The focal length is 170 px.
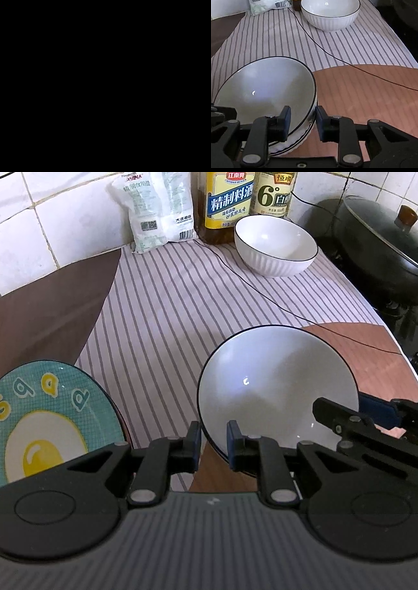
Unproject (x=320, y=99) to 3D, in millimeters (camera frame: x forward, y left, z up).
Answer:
(255, -10, -24)

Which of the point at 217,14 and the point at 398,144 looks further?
the point at 217,14

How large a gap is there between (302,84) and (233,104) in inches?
3.17

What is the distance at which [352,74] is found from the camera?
0.908ft

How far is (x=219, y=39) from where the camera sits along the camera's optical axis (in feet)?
1.133

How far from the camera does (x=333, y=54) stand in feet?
0.996

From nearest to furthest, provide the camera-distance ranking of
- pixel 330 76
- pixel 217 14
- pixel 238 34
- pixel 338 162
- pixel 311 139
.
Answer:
pixel 338 162
pixel 311 139
pixel 330 76
pixel 238 34
pixel 217 14

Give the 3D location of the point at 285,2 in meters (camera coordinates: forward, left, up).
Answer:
(0.378, 0.071, 0.201)

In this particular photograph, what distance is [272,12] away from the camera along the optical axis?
1.273ft

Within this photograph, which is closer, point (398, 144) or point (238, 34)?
point (398, 144)

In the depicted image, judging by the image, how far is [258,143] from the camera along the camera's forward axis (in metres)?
0.068

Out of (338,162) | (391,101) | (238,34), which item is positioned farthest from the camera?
(238,34)

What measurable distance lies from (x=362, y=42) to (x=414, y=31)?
0.418ft

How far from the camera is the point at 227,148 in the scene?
0.064 meters

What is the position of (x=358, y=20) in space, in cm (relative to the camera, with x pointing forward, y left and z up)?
(36.1, -10.5, 14.5)

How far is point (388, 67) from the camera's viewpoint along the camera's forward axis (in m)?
0.282

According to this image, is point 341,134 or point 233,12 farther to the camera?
point 233,12

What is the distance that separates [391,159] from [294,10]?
0.395 meters

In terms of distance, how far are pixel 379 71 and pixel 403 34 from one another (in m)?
0.152

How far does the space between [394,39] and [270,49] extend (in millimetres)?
260

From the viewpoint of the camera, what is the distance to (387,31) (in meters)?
0.336

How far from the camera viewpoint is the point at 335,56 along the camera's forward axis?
0.301 m

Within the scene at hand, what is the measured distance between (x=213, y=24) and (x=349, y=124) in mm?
460
